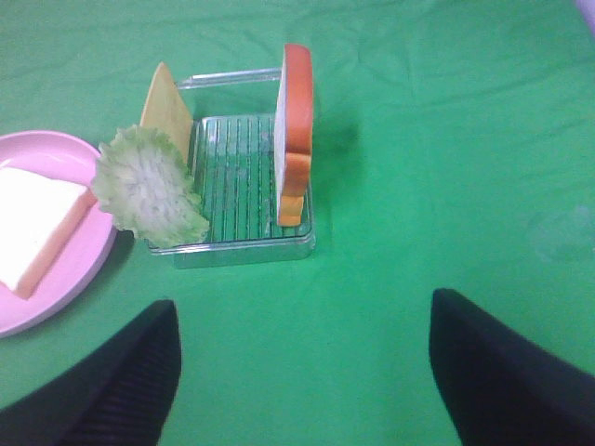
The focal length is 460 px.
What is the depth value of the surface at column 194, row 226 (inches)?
15.5 inches, roughly.
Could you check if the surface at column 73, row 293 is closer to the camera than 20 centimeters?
No.
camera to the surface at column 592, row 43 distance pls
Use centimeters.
50.1 centimeters or so.
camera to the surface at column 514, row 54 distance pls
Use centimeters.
That's 50.0 centimeters.
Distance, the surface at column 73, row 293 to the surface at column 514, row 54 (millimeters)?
I get 487 millimeters.
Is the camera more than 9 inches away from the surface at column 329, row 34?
Yes.
